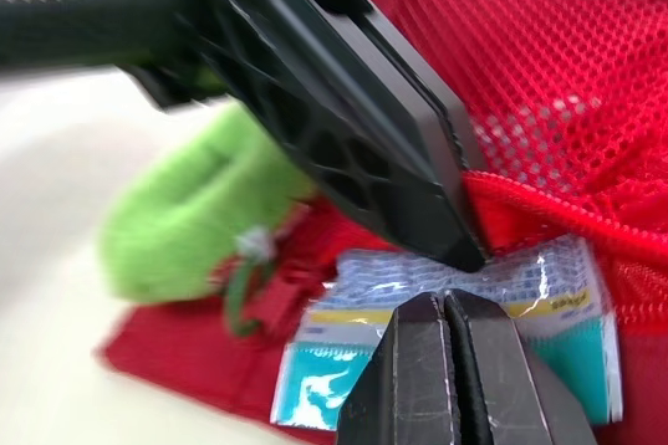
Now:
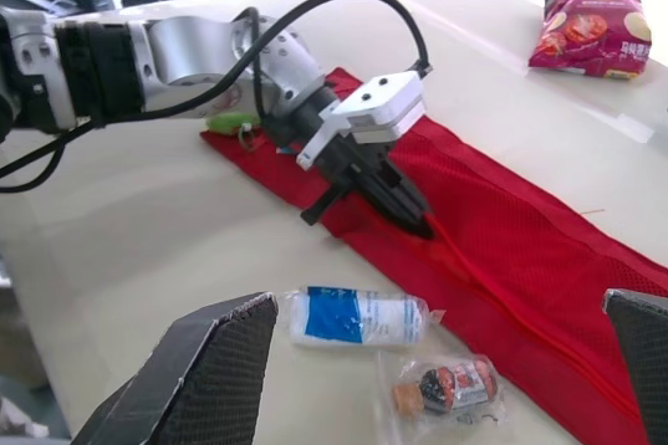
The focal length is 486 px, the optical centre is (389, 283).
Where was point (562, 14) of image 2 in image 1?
out of view
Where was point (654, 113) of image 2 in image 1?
out of view
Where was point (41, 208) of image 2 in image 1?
out of view
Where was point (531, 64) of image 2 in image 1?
out of view
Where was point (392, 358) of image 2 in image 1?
out of view
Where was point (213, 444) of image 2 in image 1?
on the gripper
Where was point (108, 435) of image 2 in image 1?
on the gripper
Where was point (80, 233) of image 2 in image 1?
out of view
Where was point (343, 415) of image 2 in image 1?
out of view
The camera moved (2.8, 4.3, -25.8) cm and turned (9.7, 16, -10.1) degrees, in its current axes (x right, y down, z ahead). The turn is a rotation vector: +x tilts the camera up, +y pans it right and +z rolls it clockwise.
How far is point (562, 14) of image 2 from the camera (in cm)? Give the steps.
Same point in image 1: out of view, so can't triangulate
Estimated depth ≈ 61.6 cm
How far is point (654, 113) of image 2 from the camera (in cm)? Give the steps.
Same point in image 1: out of view, so can't triangulate
Estimated depth ≈ 60.9 cm
